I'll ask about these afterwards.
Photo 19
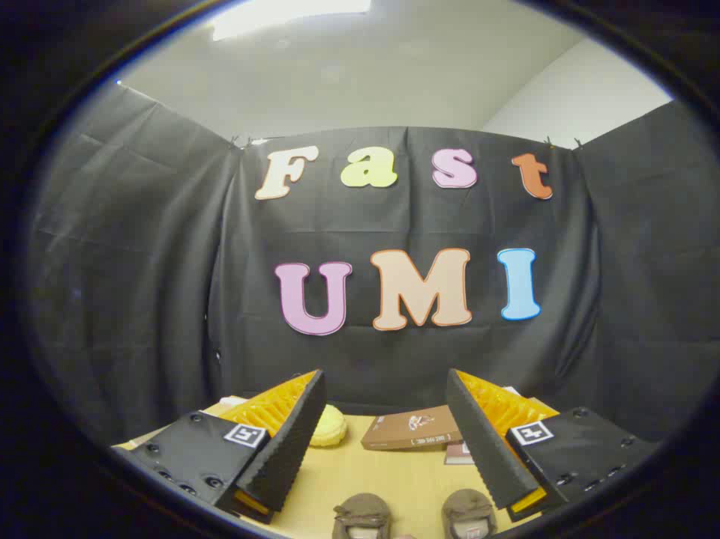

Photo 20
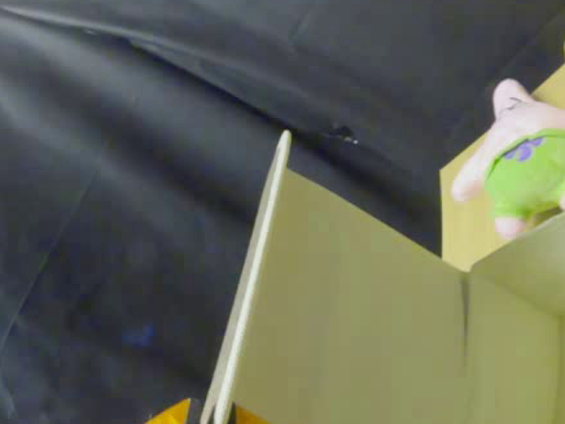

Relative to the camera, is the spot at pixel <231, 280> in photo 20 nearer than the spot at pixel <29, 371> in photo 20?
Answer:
No.
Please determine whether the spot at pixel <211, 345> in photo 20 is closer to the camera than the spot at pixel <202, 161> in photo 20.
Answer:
Yes.
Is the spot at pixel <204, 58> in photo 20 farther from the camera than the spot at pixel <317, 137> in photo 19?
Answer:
No.
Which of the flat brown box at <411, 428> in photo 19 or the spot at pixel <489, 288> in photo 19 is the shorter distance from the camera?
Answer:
flat brown box at <411, 428> in photo 19
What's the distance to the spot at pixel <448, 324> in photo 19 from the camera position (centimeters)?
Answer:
79.8
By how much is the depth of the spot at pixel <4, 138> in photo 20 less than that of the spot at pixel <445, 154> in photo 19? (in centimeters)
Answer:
22.0
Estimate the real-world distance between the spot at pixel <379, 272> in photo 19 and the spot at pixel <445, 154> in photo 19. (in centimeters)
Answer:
65.8
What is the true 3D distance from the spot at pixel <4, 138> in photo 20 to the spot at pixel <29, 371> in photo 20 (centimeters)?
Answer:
50.7
